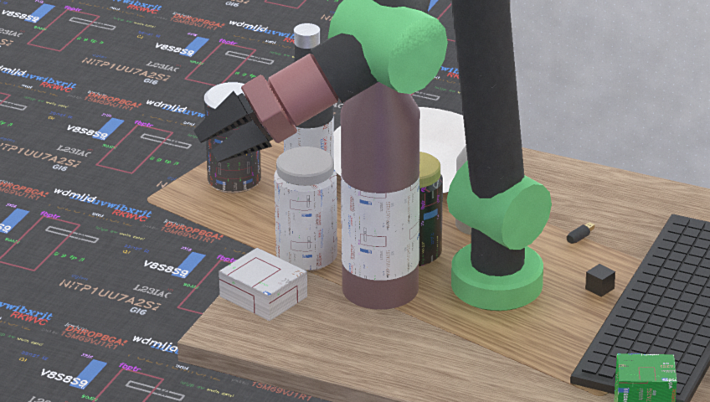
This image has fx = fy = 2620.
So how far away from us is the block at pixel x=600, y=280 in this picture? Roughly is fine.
Around 3.0 m
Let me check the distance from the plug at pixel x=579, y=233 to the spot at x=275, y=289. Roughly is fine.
Around 0.4 m
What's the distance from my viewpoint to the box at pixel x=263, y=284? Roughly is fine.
Around 3.0 m
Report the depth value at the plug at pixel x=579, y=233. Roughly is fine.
Around 3.1 m
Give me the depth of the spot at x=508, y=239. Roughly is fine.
Around 2.9 m
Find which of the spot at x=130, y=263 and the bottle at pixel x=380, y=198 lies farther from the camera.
The spot at x=130, y=263
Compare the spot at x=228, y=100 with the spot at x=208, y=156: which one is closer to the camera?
The spot at x=228, y=100
